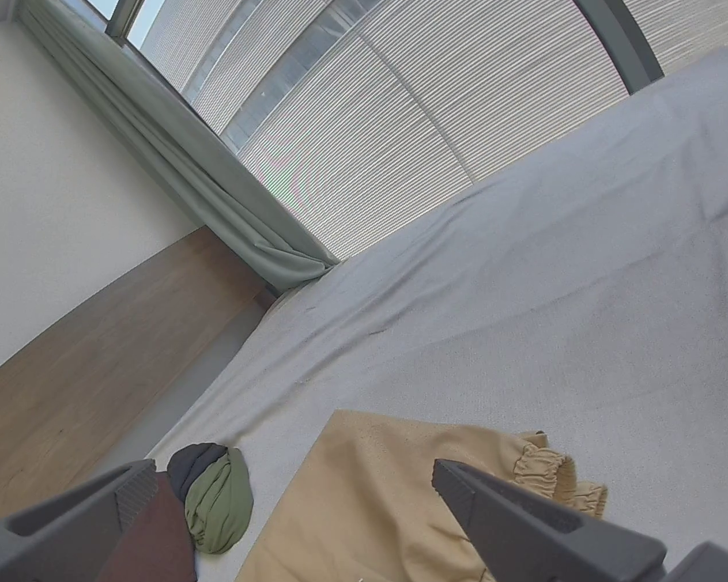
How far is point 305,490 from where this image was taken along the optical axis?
230 millimetres

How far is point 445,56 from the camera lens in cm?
83.9

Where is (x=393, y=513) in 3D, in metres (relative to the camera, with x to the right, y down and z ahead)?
(0.025, 0.138, 0.163)

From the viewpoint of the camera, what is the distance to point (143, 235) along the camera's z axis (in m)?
0.95

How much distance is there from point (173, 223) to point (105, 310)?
20.37 inches

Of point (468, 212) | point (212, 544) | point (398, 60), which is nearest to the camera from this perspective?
point (212, 544)

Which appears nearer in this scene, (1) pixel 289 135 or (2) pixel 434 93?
(2) pixel 434 93

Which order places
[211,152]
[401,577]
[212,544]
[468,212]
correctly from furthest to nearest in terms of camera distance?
[211,152], [468,212], [212,544], [401,577]

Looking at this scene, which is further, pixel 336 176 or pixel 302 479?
pixel 336 176

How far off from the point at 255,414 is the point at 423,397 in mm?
328

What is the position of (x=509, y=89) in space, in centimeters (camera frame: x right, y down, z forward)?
(49.3, -63.9, 85.1)

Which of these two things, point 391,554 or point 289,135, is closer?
point 391,554

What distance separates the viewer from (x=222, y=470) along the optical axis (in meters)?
0.35

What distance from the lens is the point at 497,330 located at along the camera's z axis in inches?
13.10

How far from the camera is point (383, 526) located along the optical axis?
161 millimetres

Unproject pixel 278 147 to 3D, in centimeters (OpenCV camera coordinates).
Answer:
(-31.0, -56.7, 107.7)

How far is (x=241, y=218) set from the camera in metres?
1.09

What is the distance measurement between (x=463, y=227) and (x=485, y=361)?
43.0 centimetres

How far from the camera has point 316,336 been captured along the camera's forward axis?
649mm

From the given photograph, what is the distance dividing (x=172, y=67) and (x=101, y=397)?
137.9cm

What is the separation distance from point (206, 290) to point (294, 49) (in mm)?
976

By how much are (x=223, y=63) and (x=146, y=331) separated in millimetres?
1094

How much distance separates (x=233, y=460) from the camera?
372 millimetres
